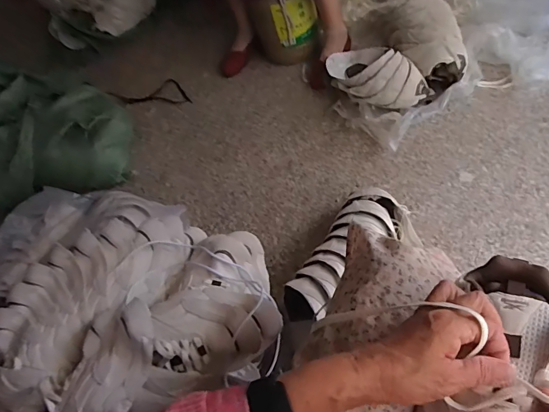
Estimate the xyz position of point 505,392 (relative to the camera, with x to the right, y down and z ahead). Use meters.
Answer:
(0.184, 0.148, 0.294)

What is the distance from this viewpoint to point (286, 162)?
3.617ft

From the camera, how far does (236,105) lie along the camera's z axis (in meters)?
1.260

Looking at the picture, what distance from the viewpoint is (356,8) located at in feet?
4.520

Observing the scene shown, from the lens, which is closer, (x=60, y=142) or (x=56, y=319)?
(x=56, y=319)

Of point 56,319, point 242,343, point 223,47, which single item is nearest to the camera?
point 242,343

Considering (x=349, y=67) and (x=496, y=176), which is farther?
(x=349, y=67)

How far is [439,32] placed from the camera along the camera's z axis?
3.605 feet

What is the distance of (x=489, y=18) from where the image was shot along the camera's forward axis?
1.233 meters

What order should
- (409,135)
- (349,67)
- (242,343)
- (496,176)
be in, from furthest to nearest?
(349,67), (409,135), (496,176), (242,343)

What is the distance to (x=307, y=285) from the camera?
0.746 metres

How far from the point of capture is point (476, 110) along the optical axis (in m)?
1.079

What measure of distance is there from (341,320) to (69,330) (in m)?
0.480

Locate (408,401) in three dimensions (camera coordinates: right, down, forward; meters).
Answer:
(0.099, 0.144, 0.281)

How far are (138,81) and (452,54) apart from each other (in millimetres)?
930

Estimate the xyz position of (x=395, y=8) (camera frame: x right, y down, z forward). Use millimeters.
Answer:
(361, -574, 1194)

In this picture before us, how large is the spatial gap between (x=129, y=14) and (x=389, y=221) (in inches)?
49.24

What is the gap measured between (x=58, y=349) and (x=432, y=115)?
0.984 m

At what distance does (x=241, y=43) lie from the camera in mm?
1358

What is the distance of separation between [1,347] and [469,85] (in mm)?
1203

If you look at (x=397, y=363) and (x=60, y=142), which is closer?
(x=397, y=363)

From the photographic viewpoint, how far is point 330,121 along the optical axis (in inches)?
45.72

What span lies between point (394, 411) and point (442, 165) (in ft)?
2.542
